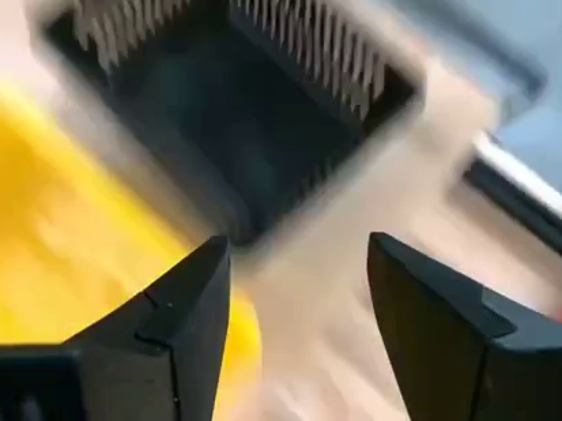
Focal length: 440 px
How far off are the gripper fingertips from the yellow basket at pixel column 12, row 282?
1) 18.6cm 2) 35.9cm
1
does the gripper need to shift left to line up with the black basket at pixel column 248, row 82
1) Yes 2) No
1
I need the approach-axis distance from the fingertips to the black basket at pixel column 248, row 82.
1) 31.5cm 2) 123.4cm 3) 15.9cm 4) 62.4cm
1
